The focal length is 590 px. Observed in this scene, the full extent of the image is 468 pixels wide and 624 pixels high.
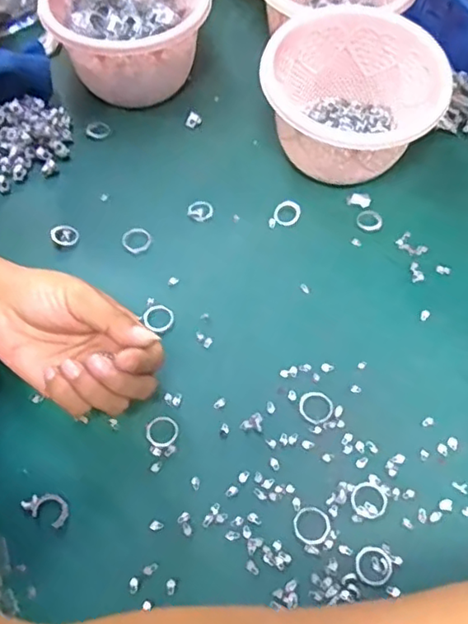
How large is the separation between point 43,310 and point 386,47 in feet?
1.261

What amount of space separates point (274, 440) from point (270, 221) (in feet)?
0.656

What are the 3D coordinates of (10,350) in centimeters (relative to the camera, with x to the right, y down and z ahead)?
(-14.8, 2.5, 38.6)

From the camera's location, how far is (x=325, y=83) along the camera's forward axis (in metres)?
0.565

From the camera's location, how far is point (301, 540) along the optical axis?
1.229ft

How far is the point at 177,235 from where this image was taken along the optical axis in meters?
0.513

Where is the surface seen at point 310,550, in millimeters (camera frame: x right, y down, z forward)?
(49, 155, 372)

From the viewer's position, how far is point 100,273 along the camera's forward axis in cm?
48.8

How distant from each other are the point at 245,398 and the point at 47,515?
158 mm

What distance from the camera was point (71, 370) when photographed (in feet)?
1.201

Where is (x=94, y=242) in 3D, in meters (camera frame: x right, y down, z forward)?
(-0.119, -0.059, 0.504)

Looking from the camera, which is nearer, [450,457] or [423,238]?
[450,457]

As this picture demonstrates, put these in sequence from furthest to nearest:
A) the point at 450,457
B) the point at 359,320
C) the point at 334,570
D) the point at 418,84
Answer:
the point at 418,84 → the point at 359,320 → the point at 450,457 → the point at 334,570

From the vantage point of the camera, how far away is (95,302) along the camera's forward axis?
369 mm

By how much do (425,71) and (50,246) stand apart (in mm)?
349

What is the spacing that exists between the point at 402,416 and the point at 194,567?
18.1 centimetres

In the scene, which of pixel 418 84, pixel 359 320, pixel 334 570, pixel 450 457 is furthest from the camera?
pixel 418 84

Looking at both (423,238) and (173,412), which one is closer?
(173,412)

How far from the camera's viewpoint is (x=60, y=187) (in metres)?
0.540

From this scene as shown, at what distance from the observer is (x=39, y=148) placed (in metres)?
0.551

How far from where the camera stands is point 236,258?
1.655ft

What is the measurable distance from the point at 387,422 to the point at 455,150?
11.65 inches

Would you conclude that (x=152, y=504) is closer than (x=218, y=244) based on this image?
Yes
